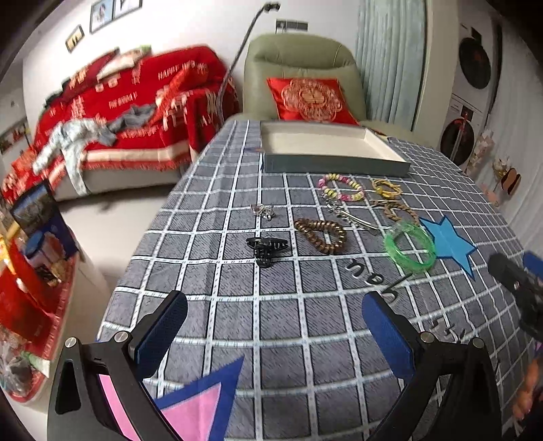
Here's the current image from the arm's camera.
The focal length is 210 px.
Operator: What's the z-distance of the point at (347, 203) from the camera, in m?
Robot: Close to 0.283 meters.
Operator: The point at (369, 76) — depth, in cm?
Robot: Roughly 108.6 centimeters from the viewpoint.
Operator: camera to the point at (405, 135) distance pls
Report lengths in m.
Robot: The depth is 0.811 meters.
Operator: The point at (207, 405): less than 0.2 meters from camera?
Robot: Yes.
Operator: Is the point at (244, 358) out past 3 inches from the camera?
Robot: Yes.
